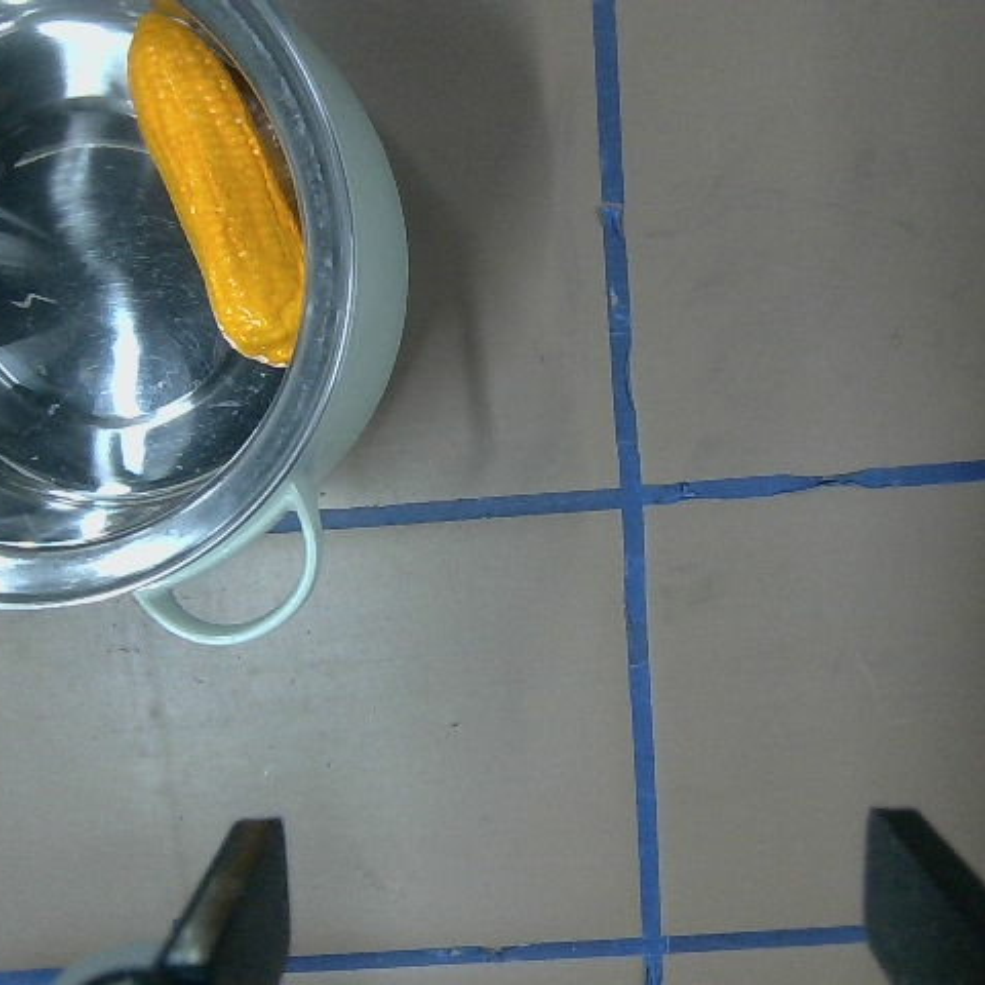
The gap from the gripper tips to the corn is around twenty-eight centimetres.
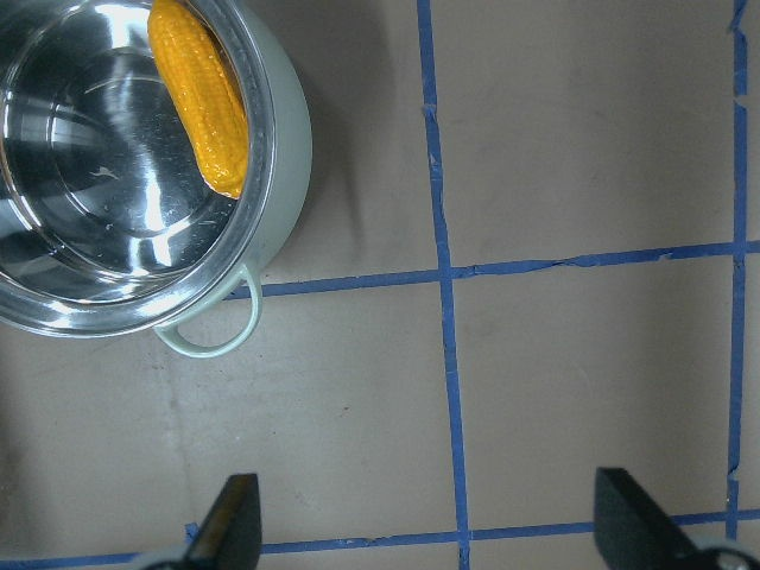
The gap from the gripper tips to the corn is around twenty-nine centimetres.
